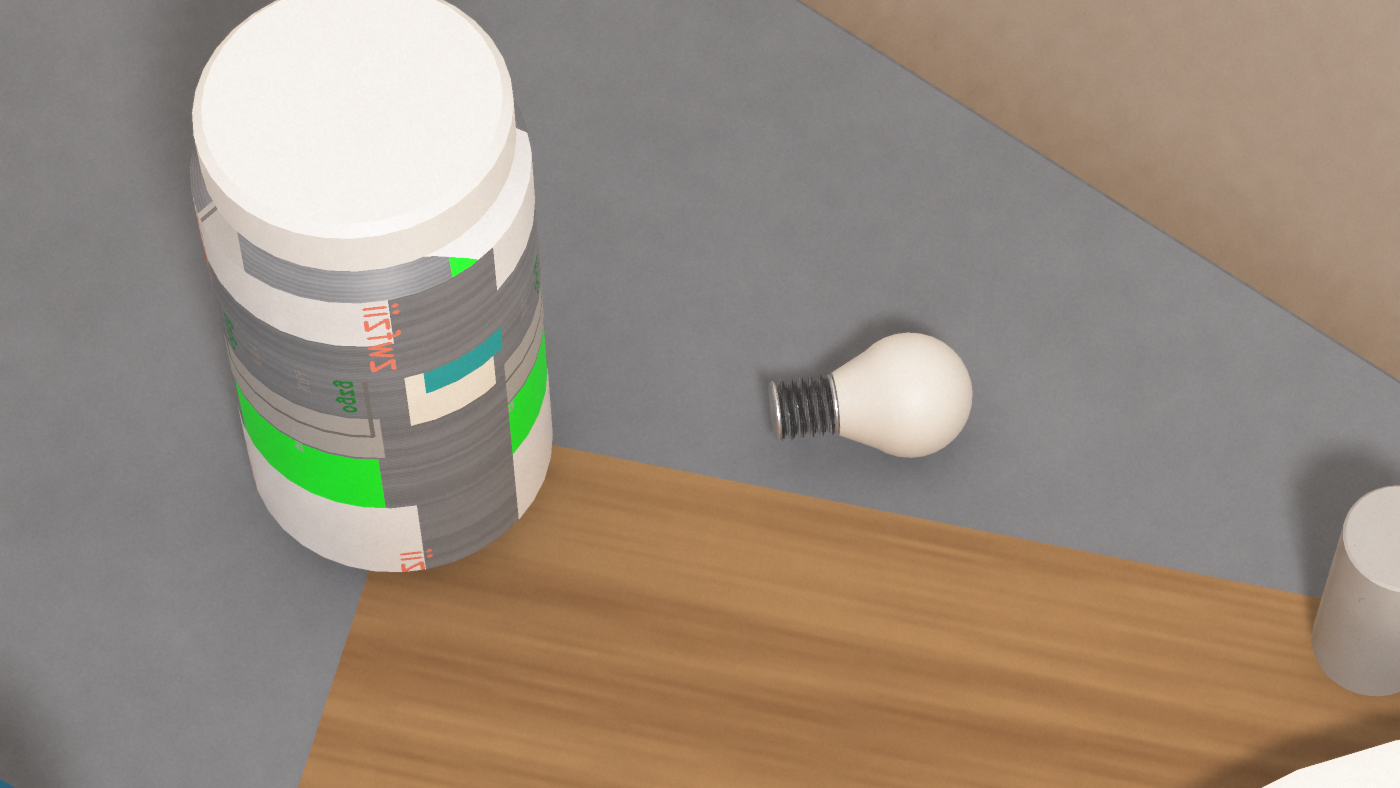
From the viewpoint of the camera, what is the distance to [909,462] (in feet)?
2.593

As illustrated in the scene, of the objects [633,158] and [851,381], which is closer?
[851,381]

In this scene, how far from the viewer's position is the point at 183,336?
2.655 feet

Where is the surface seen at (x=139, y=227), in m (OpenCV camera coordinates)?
(-0.131, -0.039, 0.826)

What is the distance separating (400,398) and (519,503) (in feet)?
0.225

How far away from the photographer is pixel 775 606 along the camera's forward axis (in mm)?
771

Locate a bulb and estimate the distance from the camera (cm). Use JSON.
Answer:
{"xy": [882, 398], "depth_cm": 77.1}

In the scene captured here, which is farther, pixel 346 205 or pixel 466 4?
pixel 466 4

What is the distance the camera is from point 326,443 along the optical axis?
2.382 feet

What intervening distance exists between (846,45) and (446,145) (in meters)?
0.201

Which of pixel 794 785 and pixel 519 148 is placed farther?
pixel 794 785

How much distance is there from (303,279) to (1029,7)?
81.5cm

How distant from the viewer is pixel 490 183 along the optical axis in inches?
26.67

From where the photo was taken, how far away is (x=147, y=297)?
0.815m

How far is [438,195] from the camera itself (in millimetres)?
669

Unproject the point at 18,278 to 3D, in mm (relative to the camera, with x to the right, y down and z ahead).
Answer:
(-158, -27, 818)

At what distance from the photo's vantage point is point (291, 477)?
747 millimetres

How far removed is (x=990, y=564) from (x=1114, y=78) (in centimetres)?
70.1
